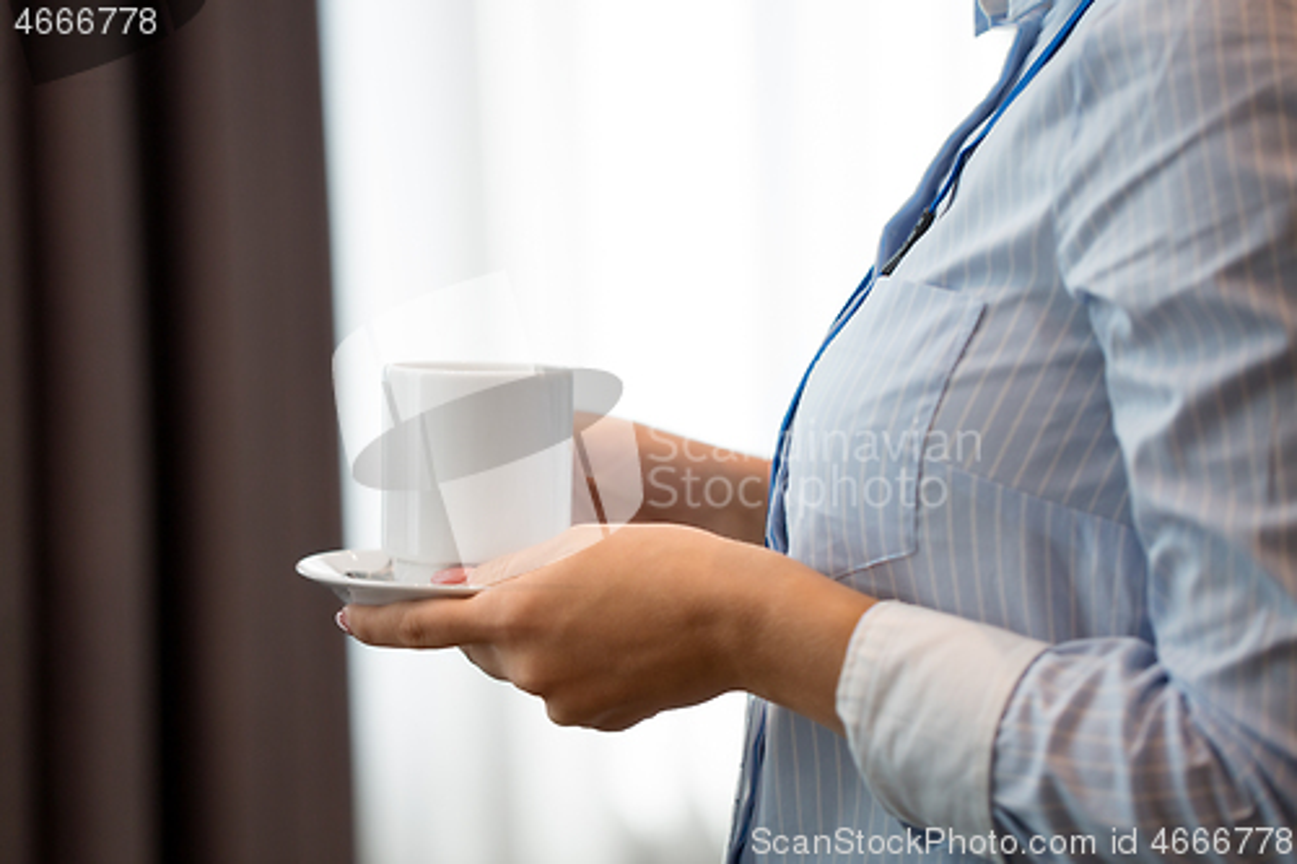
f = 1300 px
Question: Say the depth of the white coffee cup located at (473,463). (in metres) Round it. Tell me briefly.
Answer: Maybe 0.55m.

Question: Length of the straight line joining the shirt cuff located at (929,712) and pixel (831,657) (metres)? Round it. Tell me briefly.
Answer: I'd say 0.04m.

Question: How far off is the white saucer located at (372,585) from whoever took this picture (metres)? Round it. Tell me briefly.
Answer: 0.52m from the camera.

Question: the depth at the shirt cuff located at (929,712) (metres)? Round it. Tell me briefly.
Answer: About 0.46m.

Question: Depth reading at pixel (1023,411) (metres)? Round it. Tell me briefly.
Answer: It's roughly 0.49m from the lens.

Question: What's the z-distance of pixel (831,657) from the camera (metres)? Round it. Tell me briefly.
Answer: Depth: 0.49m.

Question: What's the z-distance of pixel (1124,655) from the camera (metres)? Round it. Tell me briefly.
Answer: Pixel (1124,655) sits about 0.46m away.

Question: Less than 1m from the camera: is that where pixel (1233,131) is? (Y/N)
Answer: Y

